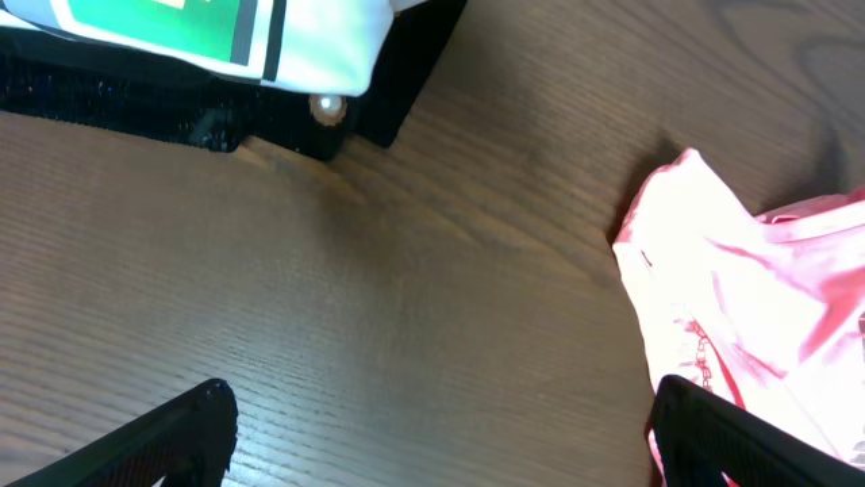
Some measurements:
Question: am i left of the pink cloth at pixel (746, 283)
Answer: Yes.

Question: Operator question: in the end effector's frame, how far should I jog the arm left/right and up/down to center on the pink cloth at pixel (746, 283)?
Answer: Right by 22.9 cm, down by 9.5 cm.

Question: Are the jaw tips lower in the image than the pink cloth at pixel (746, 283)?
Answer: Yes.

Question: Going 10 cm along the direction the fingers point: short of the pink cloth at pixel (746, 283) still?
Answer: Yes.

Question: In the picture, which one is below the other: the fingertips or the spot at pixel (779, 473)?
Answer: The spot at pixel (779, 473).

